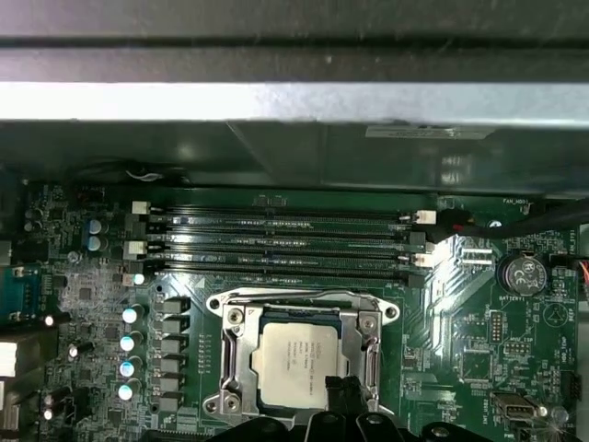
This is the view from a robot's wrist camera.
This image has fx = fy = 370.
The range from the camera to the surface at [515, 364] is 188 mm.
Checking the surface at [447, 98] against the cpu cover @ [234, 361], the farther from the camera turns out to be the cpu cover @ [234, 361].
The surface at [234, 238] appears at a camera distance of 197 mm.
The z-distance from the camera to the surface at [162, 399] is 193 mm.
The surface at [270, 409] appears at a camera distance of 191 mm.
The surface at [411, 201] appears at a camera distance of 192 mm.
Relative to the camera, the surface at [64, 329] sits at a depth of 204 mm.
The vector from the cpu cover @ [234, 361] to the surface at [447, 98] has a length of 177 mm.
